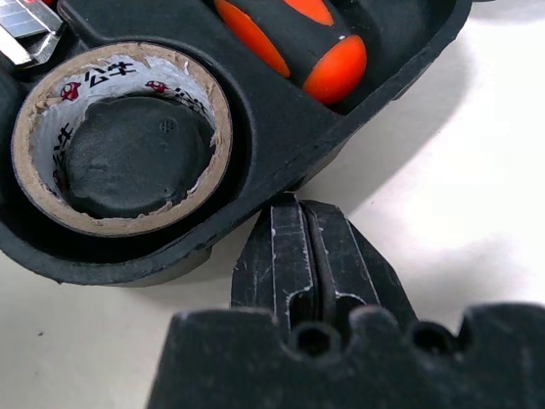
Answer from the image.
Along the viewing direction, how far away is the tape roll located at (110,67)?
Answer: 103 mm
How far off is the spot at (254,93) from whoever took this picture?
Answer: 105 mm
Depth difference? the spot at (35,89) vs. the spot at (202,401).
Answer: 48 mm
Distance from camera to the spot at (154,40): does it exceed 56 mm?
Answer: yes
Please tell me the depth of the spot at (68,323) as seen from the camera.
Answer: 106 mm
